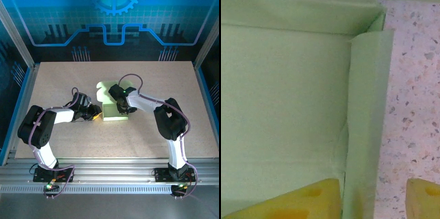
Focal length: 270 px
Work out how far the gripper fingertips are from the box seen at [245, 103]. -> 6.3 cm
